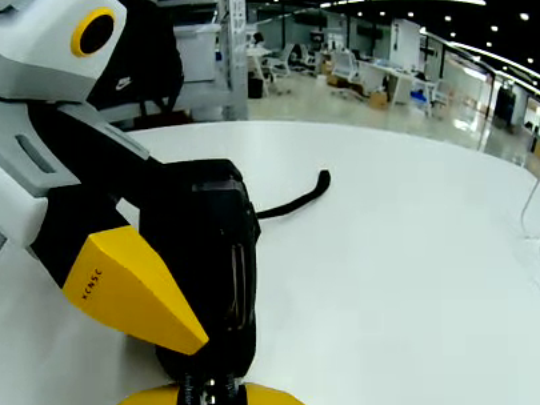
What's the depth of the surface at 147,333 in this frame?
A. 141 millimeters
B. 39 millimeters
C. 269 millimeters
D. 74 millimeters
D
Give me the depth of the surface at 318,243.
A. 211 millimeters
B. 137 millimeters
A
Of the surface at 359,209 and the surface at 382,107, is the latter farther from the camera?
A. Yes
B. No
A
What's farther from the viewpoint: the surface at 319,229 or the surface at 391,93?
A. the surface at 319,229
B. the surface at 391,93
B
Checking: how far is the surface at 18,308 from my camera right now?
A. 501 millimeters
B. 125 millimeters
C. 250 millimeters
B
